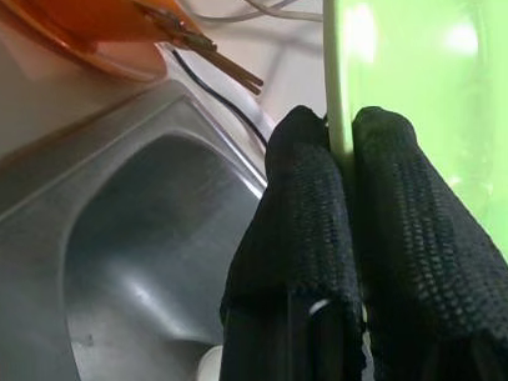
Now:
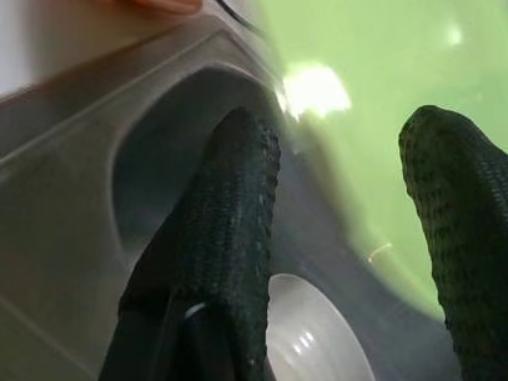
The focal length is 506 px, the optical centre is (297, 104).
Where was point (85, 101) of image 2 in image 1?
[45, 177]
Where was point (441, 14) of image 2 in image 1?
hidden
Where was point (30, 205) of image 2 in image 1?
out of view
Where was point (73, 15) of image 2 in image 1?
[39, 84]
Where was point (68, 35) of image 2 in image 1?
[33, 106]
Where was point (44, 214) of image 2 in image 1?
out of view
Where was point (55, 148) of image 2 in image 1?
[12, 228]
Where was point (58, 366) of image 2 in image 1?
out of view
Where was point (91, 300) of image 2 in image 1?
out of view
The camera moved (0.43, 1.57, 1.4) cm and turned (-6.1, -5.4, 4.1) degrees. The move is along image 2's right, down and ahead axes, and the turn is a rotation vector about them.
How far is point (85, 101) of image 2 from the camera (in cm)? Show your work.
In image 1: (45, 177)
Lens distortion: small
Without the rotation = (45, 177) rotated by (6.1, 5.4, -4.1) degrees = (108, 136)
Shift in y = 136 - 101 = 35 px
Pixels from centre = 136 - 104 = 32 px
Depth = (focal length * move down - pixels from centre * move ahead) / shift = (506 * 1.57 - 32 * 1.4) / 35 = (794.42 - 44.8) / 35 = 749.62 / 35 = 21.4 cm
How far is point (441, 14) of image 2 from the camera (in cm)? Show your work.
In image 1: hidden, so can't triangulate
Depth ~ 23.5 cm
